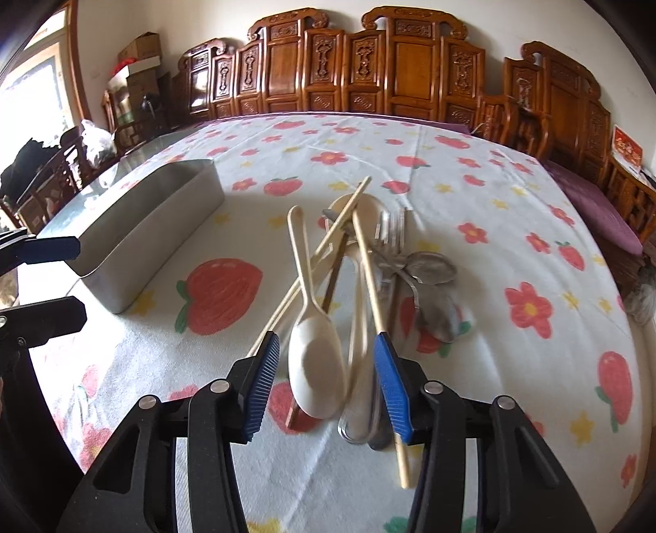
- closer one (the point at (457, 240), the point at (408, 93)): The point at (457, 240).
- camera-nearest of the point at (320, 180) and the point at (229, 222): The point at (229, 222).
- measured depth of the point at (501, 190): 11.5 in.
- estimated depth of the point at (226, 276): 8.0 in.
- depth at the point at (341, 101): 41.9 in.
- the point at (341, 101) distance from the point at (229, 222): 46.3 in.
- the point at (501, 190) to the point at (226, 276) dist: 14.9 in.
